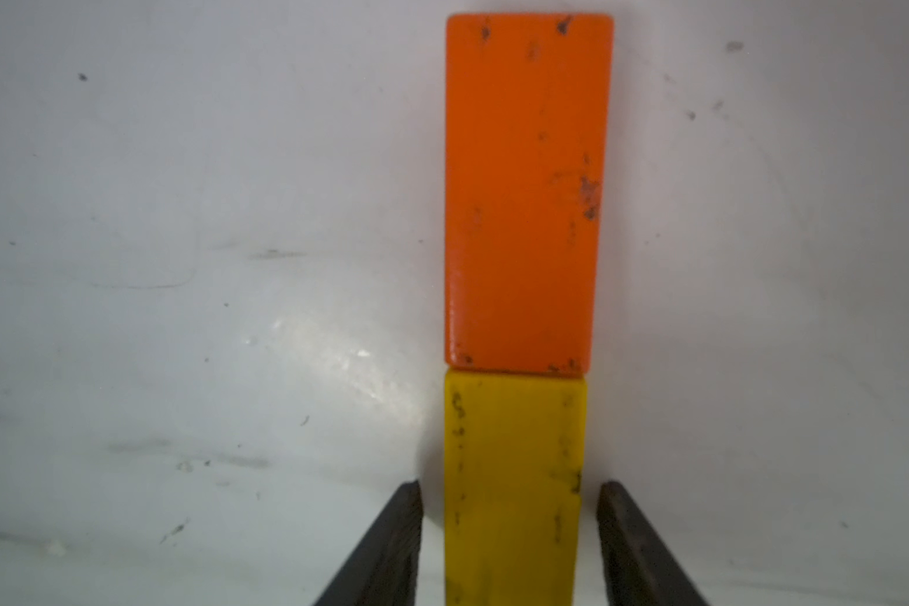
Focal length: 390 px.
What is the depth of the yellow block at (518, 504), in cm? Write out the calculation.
True size ~ 2.8 cm
Endpoints: (445, 500), (579, 508)
Size in pixels = sqrt((579 - 445)**2 + (508 - 500)**2) = 134 px
Depth = focal length * true size / size in pixels = 390 * 2.8 / 134 = 8.1 cm
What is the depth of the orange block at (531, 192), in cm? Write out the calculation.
True size ~ 2.8 cm
Endpoints: (446, 189), (601, 195)
Size in pixels = sqrt((601 - 446)**2 + (195 - 189)**2) = 155 px
Depth = focal length * true size / size in pixels = 390 * 2.8 / 155 = 7.0 cm
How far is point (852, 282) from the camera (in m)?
0.083
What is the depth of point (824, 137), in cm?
7.9
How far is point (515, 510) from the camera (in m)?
0.081
